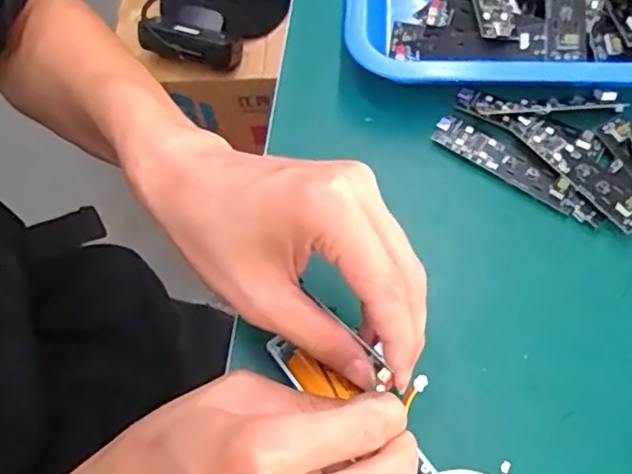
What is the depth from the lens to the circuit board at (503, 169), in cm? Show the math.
Edge pixels: (435, 127), (572, 204)
Real size across the line of sight ~ 9.3 cm
Size in pixels = sqrt((572 - 435)**2 + (204 - 127)**2) = 157 px
Focal length ~ 630 px
Distance = focal length * real size / size in pixels = 630 * 9.3 / 157 = 37.3 cm
